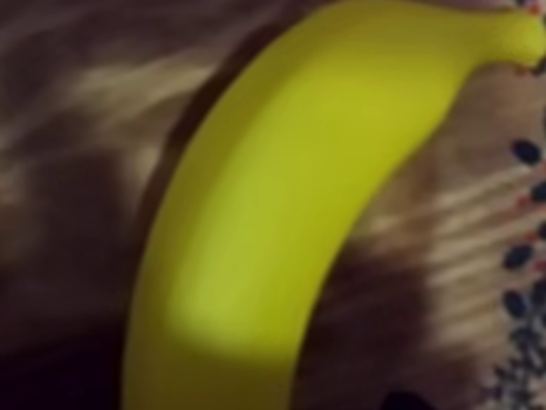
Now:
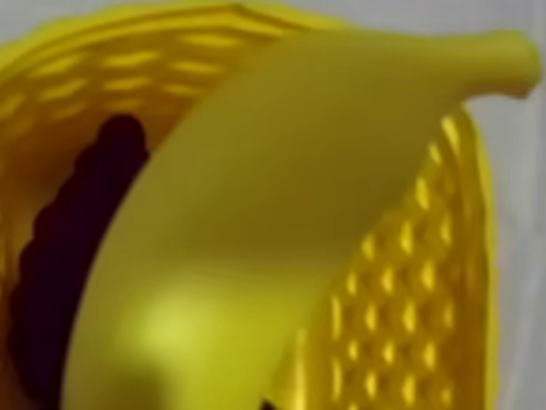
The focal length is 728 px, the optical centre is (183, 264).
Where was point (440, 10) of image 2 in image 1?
out of view
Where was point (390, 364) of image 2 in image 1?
out of view
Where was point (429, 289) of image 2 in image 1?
out of view
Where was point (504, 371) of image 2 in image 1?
out of view
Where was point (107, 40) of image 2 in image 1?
out of view
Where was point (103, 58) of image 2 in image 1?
out of view
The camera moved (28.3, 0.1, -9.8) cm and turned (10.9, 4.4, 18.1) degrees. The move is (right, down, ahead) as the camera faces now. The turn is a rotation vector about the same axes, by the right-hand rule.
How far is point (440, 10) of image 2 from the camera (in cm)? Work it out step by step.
Same point in image 1: out of view, so can't triangulate
Estimated depth ≈ 33.2 cm
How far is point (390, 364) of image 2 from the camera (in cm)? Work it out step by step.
Same point in image 1: out of view, so can't triangulate
Estimated depth ≈ 26.7 cm
